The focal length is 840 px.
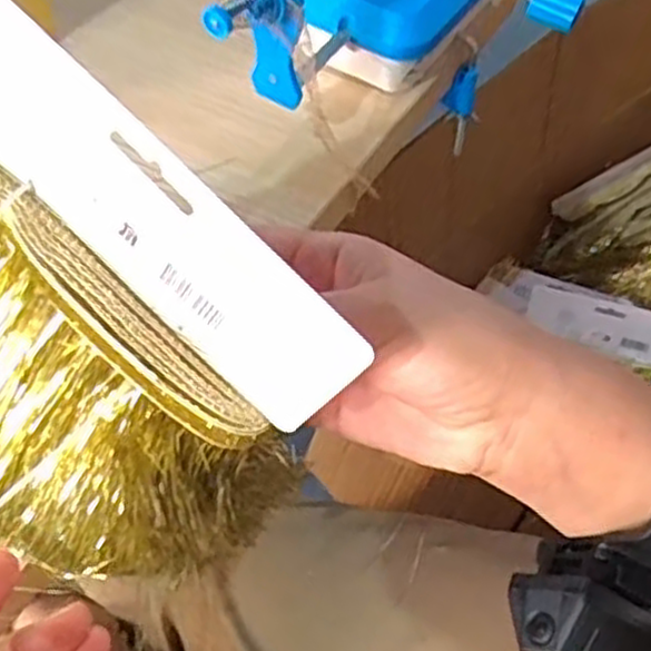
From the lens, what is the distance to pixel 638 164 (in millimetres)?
1006

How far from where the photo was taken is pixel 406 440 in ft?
1.00

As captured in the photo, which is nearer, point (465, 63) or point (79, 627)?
point (79, 627)

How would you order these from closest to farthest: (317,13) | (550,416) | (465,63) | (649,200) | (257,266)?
1. (257,266)
2. (550,416)
3. (317,13)
4. (465,63)
5. (649,200)

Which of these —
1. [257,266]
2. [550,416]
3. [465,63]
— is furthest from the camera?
[465,63]

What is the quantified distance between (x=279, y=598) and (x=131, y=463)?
28.6cm

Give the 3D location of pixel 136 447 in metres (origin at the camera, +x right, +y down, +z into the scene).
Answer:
(-0.066, 0.043, 0.292)

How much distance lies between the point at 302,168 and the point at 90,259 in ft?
0.80

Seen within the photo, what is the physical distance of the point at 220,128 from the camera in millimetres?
529

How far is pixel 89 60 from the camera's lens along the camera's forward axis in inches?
22.55

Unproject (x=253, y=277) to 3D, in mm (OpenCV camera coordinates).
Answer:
(-21, -14, 243)

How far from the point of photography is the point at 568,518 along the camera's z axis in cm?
31.2

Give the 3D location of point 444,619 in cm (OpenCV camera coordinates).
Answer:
(7.2, 17.8, 50.8)

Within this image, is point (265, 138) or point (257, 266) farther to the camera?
point (265, 138)

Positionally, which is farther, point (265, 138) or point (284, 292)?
point (265, 138)

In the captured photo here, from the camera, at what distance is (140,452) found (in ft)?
0.96

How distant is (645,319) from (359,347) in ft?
2.38

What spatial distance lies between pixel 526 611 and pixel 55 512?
17.8cm

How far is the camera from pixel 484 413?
0.923ft

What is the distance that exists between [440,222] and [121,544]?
574mm

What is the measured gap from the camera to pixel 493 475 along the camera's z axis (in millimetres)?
305

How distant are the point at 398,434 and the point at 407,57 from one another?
0.935 ft

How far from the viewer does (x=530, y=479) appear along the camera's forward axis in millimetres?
300
